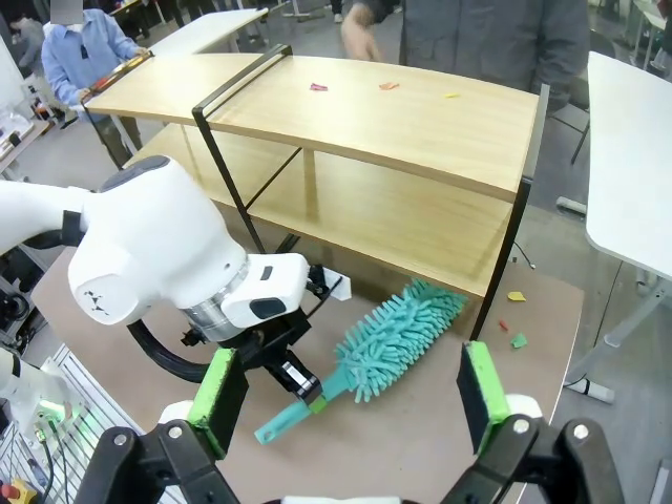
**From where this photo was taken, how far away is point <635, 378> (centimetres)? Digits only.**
112.7

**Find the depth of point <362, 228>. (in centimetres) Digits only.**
54.7

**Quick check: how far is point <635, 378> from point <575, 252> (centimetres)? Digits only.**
63.9

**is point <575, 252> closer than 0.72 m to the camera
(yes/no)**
No.

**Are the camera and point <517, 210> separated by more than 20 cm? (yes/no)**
Yes.

